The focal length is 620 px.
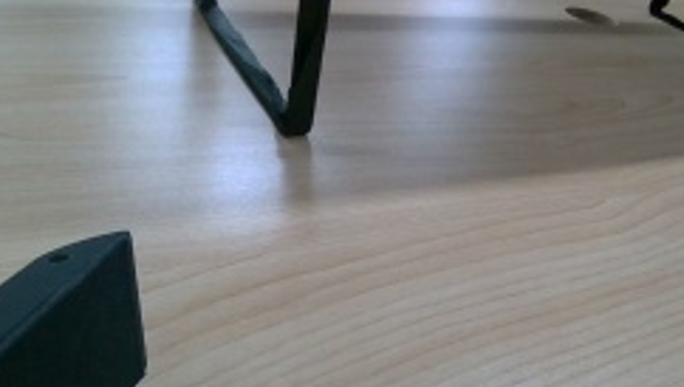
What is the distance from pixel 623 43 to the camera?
19.80 inches

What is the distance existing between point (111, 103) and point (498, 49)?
272 mm

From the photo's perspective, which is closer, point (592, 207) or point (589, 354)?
point (589, 354)

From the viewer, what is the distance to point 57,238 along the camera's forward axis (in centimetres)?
21.7

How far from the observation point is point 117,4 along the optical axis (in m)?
0.41

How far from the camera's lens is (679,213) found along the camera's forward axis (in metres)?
0.28

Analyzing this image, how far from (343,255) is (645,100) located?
10.95 inches

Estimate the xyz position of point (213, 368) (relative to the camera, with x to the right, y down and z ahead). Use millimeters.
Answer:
(-37, 51, 178)

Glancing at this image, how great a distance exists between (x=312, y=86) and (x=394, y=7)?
238mm

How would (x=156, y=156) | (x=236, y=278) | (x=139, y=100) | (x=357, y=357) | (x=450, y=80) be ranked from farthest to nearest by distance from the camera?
(x=450, y=80) → (x=139, y=100) → (x=156, y=156) → (x=236, y=278) → (x=357, y=357)

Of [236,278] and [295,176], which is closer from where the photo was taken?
[236,278]

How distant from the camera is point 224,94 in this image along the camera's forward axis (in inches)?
12.77

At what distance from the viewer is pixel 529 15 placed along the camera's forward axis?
531mm

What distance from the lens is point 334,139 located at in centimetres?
30.0

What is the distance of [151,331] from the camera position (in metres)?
0.19

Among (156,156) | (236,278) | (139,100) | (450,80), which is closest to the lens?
(236,278)

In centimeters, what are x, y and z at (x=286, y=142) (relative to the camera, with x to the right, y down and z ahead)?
(-2.5, -2.4, 29.1)

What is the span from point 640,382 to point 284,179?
157mm

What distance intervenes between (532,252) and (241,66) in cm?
19.2

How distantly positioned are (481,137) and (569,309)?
128mm

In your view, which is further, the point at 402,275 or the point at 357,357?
the point at 402,275

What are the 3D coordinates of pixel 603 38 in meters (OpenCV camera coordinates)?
(0.219, -0.130, 0.505)

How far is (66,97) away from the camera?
300 millimetres
